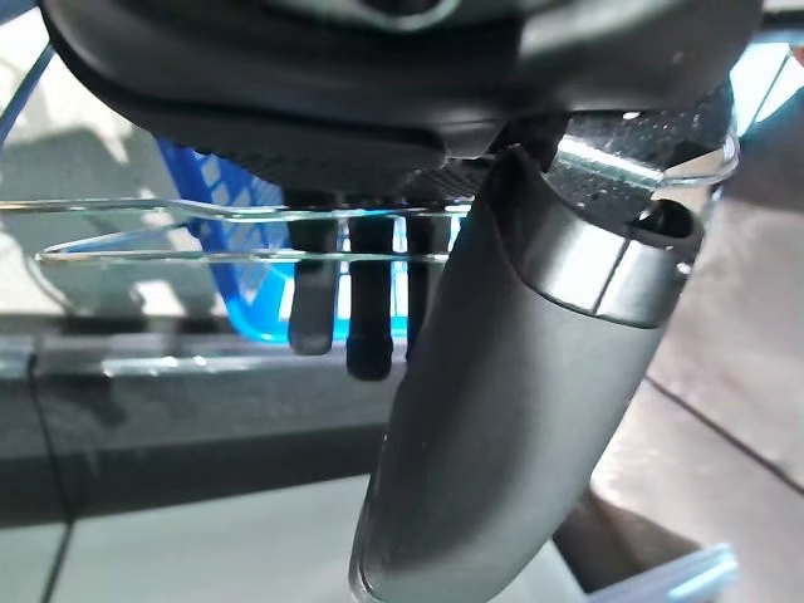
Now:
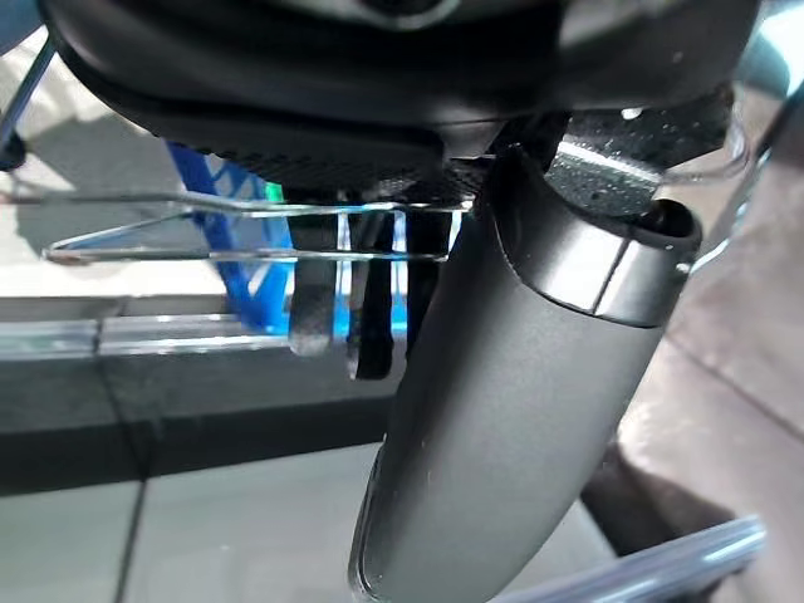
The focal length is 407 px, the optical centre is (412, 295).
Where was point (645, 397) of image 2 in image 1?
hidden
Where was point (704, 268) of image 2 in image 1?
hidden
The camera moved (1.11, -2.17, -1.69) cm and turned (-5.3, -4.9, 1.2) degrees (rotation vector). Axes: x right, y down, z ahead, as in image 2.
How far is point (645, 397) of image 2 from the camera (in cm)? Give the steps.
In image 1: hidden, so can't triangulate
Depth ≈ 84.5 cm
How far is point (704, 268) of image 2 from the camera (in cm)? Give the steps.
In image 1: hidden, so can't triangulate
Depth ≈ 71.1 cm
